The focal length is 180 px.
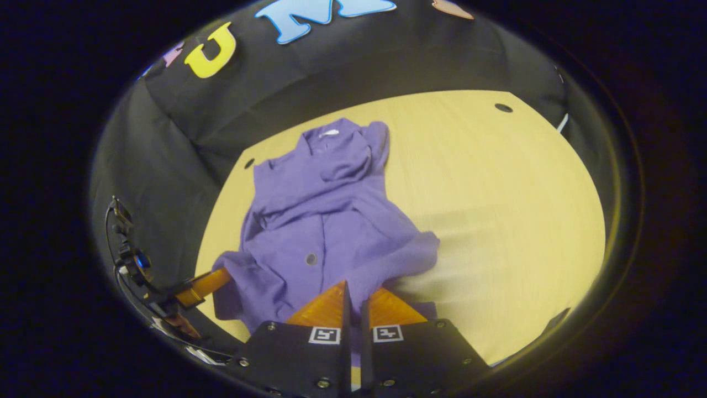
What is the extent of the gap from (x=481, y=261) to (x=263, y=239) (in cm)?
33.0

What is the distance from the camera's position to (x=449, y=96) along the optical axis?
1.296 ft

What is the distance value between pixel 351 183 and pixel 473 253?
20.7 cm

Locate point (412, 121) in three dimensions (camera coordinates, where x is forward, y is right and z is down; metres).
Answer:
(0.367, 0.139, -0.224)

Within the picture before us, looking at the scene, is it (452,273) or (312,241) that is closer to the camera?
(452,273)

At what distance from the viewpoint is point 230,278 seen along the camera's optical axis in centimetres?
18.2

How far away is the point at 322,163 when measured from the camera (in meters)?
0.297

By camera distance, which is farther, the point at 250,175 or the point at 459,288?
the point at 250,175

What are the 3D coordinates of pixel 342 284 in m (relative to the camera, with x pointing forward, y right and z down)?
(0.126, -0.009, 0.073)

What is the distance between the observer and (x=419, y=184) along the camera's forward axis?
25.9cm

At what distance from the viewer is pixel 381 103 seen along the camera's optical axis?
0.469 metres

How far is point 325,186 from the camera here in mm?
274

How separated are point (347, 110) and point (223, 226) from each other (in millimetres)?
549

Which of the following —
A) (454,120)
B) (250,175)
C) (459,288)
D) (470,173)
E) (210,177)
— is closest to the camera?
(459,288)

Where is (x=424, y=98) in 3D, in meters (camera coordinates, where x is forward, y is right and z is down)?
(0.422, 0.215, -0.367)

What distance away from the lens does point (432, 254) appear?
6.50 inches

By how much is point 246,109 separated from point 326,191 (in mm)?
564

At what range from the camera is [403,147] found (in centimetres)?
32.1

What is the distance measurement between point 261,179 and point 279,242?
18.2 centimetres

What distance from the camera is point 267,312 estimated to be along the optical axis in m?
0.165

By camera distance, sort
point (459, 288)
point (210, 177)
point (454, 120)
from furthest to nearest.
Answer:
point (210, 177) → point (454, 120) → point (459, 288)

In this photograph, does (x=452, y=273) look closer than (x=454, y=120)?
Yes

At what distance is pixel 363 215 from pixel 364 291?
0.448ft
